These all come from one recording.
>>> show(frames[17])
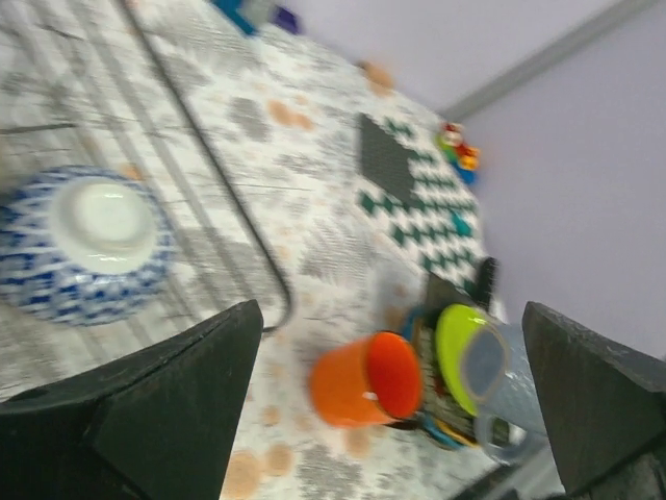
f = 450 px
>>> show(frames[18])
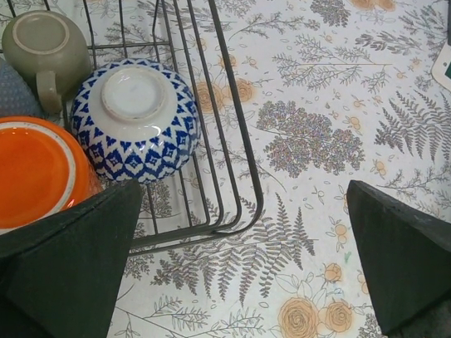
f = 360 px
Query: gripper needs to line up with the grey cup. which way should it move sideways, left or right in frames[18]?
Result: left
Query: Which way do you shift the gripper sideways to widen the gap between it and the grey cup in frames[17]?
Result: left
